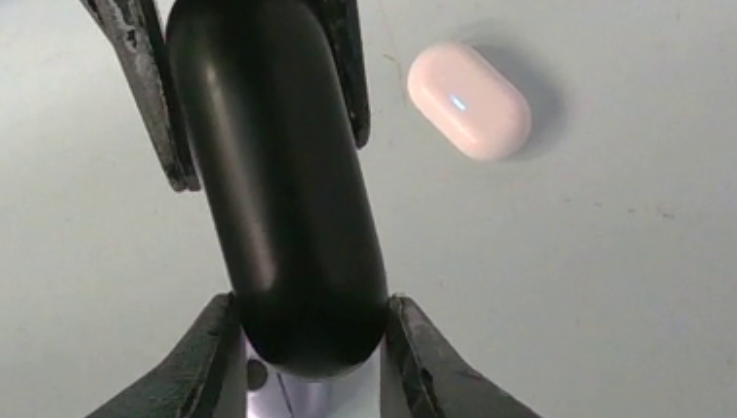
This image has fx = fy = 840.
| the black case seen at column 277, row 165 distance from the white case seen at column 468, row 100 | 29.4 cm |
| less depth (the black case seen at column 277, row 165 vs point column 687, row 167) | the black case seen at column 277, row 165 |
| the white case seen at column 468, row 100 observed depth | 40.2 cm |
| deeper of point column 314, row 374 and point column 677, row 135 | point column 677, row 135 |
